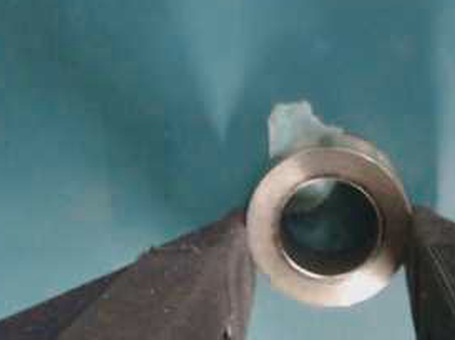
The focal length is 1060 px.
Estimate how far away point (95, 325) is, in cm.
9.3
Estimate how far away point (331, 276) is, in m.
0.16
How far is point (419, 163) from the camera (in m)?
0.14
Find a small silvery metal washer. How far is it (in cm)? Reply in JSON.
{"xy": [337, 193], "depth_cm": 15.7}
